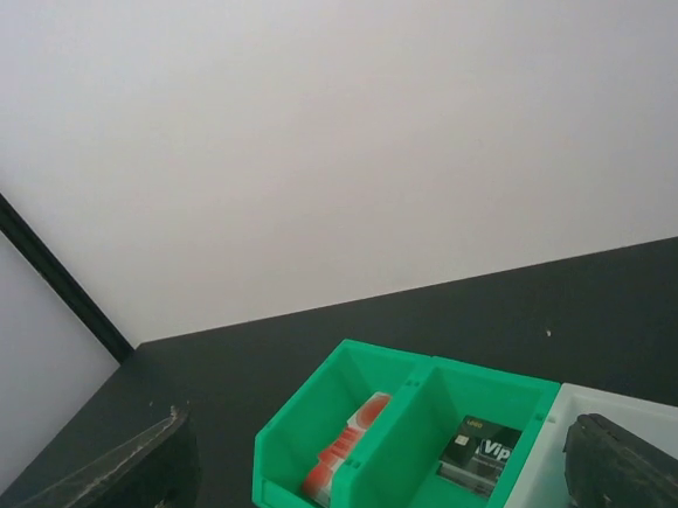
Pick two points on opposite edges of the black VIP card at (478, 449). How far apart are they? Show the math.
Real span ≈ 6.0 cm
Edges: (461, 485), (492, 423)
Apparent span = sqrt((492 - 461)^2 + (485 - 423)^2) = 69 px
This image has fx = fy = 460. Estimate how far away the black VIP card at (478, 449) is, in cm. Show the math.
Depth = focal length * real span / apparent span = 460 * 6.0 / 69 = 40.0 cm
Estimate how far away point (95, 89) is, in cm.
63.3
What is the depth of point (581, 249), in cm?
60.0
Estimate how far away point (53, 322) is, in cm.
84.8
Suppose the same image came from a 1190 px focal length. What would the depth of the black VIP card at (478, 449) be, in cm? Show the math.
Depth = focal length * real span / apparent span = 1190 * 6.0 / 69 = 103.5 cm
